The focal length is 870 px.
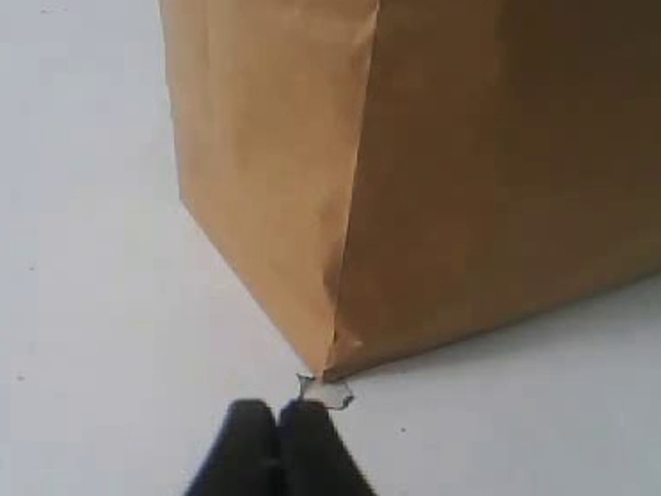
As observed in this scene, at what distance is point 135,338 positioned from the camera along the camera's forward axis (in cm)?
33.9

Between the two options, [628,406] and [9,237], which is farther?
[9,237]

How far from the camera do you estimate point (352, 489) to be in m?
0.09

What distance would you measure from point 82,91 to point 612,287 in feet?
1.05

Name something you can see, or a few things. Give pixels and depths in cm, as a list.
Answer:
- brown paper bag [478, 93]: 26.3 cm

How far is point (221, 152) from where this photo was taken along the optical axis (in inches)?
12.88

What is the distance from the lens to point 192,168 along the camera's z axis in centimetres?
37.3

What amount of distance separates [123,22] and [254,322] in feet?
1.10

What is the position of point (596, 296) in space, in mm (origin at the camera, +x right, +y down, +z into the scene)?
(105, 19, 359)

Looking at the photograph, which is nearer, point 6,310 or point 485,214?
point 485,214

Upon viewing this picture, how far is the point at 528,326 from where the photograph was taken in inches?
13.57

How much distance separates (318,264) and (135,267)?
0.367 feet

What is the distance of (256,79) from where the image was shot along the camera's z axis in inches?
11.23

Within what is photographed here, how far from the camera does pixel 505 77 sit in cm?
26.3

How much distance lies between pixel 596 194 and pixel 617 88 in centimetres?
4.3

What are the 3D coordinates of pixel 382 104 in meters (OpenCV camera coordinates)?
(0.015, -0.042, 0.255)

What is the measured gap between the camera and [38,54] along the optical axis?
559 mm

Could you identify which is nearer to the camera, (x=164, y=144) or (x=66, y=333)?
(x=66, y=333)
